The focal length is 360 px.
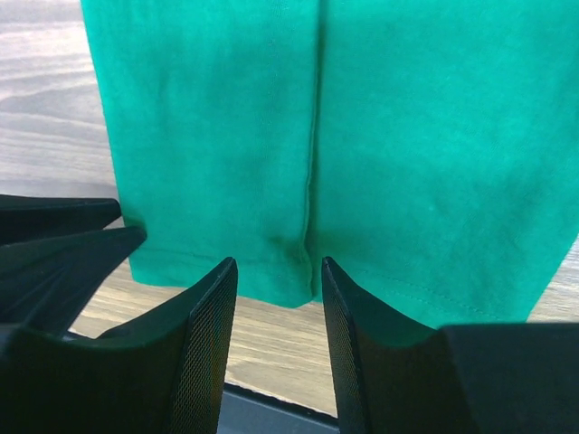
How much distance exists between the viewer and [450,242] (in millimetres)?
143

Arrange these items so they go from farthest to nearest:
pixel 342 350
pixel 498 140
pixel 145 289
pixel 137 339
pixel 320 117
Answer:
1. pixel 145 289
2. pixel 320 117
3. pixel 498 140
4. pixel 342 350
5. pixel 137 339

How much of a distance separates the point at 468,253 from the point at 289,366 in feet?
0.417

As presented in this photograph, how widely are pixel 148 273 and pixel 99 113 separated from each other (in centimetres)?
9.0

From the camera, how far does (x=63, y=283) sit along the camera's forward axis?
15.3 cm

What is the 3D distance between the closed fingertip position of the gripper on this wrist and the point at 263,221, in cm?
2.8

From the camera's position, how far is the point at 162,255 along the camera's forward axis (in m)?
0.196

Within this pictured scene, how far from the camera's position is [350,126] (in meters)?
0.139

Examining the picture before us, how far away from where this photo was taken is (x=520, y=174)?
12.2 centimetres

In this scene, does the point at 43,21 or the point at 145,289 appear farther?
the point at 145,289

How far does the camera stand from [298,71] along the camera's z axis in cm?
13.6

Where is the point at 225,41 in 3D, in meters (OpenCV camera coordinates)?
(-0.027, -0.071, 0.141)

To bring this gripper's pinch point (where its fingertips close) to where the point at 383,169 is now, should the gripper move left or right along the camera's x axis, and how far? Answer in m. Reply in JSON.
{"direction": "right", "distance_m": 0.042}

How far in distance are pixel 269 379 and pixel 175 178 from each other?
0.457 feet

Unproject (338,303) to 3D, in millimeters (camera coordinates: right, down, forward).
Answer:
(13, 23, 97)

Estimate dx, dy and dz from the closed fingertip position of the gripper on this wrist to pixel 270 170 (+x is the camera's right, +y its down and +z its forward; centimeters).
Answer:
(-0.4, -4.1, 0.9)

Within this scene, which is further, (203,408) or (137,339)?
(203,408)

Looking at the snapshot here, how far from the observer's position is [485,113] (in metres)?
0.119

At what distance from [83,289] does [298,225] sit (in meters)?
0.105

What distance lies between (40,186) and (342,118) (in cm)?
20.0

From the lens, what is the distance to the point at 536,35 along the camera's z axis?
106mm

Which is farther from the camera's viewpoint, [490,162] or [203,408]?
[490,162]

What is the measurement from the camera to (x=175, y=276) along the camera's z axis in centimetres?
19.9

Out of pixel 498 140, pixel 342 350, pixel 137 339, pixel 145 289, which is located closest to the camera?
pixel 137 339

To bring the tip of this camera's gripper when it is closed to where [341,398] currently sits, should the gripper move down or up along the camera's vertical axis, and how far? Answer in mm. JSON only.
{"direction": "down", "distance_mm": 28}

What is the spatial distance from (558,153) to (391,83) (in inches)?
2.35

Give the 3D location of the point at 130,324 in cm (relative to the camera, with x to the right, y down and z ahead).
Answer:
(-3.8, 2.5, 8.3)
